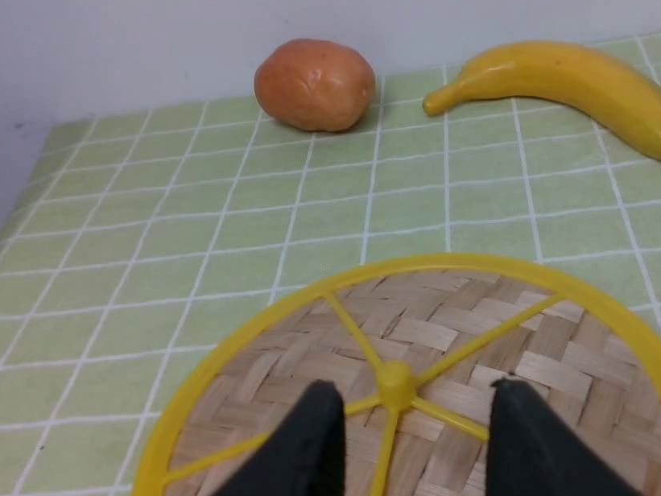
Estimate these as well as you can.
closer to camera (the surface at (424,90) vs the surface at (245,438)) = the surface at (245,438)
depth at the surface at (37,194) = 50.2cm
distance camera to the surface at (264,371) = 31.5cm
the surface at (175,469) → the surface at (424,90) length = 30.9cm
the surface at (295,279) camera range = 37.0cm
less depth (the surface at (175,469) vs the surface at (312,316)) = the surface at (175,469)
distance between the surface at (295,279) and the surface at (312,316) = 4.0cm
